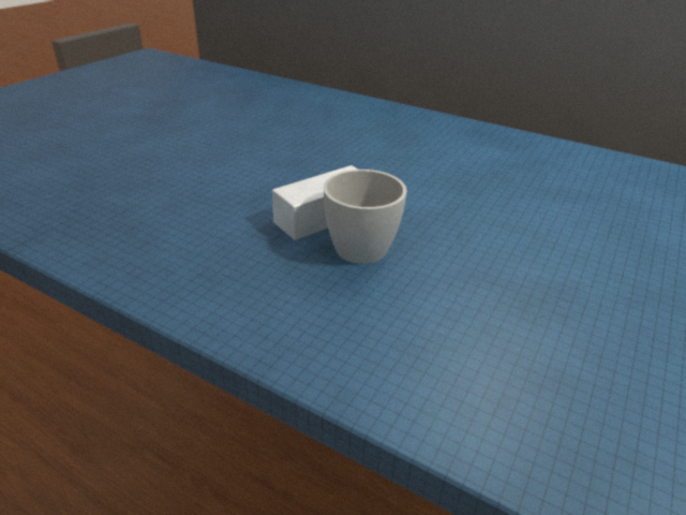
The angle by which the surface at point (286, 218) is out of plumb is 0 deg.
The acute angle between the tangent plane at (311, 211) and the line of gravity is 0 deg.
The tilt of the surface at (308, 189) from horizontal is 0 deg.
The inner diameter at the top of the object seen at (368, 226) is 6.4 centimetres.
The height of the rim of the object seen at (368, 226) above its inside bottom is 5.8 centimetres.
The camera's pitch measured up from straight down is 55 deg.
